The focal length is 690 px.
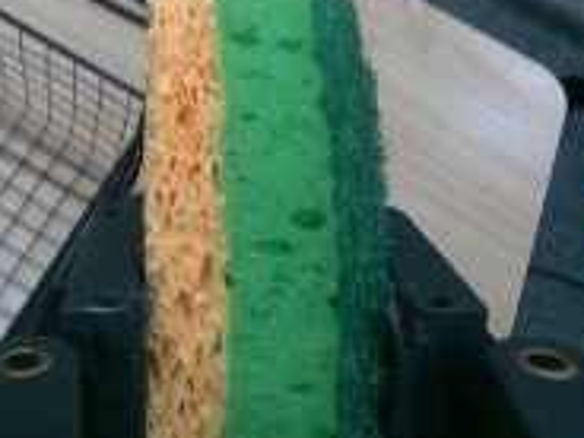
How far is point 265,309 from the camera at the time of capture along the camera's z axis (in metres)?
0.072

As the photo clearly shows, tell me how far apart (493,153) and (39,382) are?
37.6 cm

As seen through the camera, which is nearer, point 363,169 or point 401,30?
point 363,169

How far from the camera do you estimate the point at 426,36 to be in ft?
1.410

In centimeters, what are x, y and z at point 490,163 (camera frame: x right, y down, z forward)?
(10.9, -3.1, 40.7)

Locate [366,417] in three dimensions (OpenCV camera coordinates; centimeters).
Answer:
(0.7, 2.1, 7.4)

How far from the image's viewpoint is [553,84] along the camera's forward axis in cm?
44.8

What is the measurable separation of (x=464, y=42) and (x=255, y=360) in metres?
0.400

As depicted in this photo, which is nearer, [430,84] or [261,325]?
[261,325]

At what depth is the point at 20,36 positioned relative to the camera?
0.332m

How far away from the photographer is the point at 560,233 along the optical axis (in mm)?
1166

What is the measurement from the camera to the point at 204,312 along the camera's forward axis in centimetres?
7.3

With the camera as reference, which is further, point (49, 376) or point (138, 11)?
point (138, 11)

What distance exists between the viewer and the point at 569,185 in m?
1.211

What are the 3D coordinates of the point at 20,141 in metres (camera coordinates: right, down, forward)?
(-0.130, -0.037, 0.316)

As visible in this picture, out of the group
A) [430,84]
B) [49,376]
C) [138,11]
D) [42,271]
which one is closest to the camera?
[49,376]

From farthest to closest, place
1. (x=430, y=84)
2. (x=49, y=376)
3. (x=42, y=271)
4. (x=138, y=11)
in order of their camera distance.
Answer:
1. (x=430, y=84)
2. (x=138, y=11)
3. (x=42, y=271)
4. (x=49, y=376)

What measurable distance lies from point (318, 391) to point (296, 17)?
1.65 inches

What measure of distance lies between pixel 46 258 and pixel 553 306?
0.956 m

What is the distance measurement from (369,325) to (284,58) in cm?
3.1

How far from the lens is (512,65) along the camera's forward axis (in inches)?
17.45

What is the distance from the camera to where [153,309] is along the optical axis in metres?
0.076

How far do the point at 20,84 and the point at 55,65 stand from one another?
21mm
